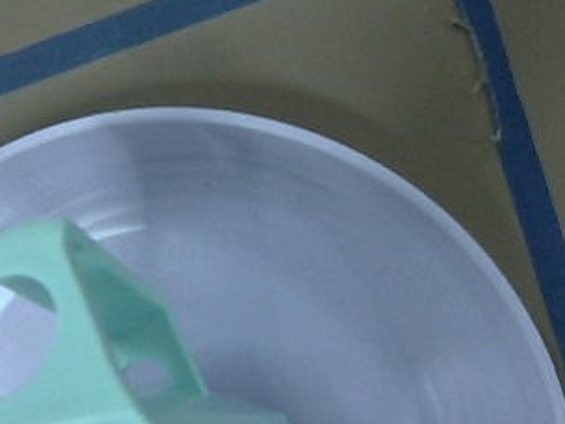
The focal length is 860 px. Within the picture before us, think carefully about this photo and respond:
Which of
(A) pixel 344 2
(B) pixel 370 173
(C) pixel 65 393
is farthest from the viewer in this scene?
(A) pixel 344 2

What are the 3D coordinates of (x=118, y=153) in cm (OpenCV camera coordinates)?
(-4.1, -1.5, 21.5)

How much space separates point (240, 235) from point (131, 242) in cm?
3.0

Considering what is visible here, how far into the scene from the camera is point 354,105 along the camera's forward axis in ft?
0.758

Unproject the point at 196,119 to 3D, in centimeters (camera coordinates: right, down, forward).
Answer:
(-2.1, -2.2, 20.7)

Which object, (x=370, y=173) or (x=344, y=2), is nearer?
(x=370, y=173)

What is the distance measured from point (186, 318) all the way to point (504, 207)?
90mm

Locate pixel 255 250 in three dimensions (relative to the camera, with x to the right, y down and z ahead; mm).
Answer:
(-7, 10, 230)

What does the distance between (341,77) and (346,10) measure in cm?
1.7

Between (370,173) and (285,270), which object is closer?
(370,173)

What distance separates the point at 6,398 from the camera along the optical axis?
0.438ft

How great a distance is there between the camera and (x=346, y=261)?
22.6cm

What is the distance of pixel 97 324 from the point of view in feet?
0.452

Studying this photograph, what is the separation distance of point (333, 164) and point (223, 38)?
49 mm

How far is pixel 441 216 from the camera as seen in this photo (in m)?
0.209

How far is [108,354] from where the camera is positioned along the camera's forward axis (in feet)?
0.434

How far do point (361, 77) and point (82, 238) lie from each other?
0.323 feet

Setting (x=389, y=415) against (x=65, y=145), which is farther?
(x=389, y=415)

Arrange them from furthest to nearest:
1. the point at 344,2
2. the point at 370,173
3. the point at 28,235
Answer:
the point at 344,2 > the point at 370,173 > the point at 28,235

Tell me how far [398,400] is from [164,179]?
0.086m

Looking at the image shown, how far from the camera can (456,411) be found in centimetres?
22.7

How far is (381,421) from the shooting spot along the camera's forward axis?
232 millimetres

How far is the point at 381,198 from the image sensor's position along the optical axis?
8.39 inches
